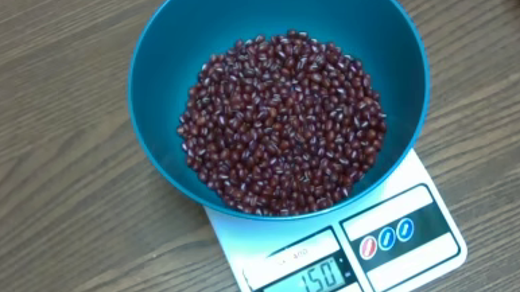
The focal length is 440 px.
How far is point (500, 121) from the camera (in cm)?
34.1
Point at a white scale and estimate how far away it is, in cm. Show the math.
Location: (322, 265)
Edge pixels: (237, 285), (437, 190)
Size in the image = sqrt((437 - 237)**2 + (285 - 190)**2) = 221 px
Physical size ~ 15.3 cm
Distance from the camera = focal length * physical size / size in the image = 440 * 15.3 / 221 = 30.5 cm
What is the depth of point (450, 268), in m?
0.30
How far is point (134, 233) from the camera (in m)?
0.33
